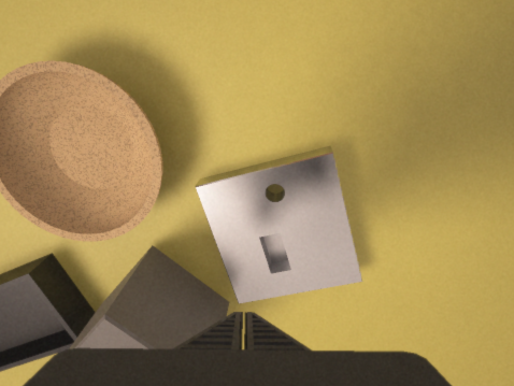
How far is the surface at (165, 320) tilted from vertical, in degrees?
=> ~0 degrees.
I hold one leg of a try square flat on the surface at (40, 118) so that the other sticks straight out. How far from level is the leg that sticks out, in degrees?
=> ~56 degrees.
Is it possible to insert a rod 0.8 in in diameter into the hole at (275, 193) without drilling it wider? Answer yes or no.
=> No.
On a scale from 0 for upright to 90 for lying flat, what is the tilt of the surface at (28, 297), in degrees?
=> ~90 degrees.
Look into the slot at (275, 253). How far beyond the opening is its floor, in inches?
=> ~0.4 in.
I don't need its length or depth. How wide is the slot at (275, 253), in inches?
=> ~0.4 in.
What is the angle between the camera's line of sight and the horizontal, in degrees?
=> ~67 degrees.
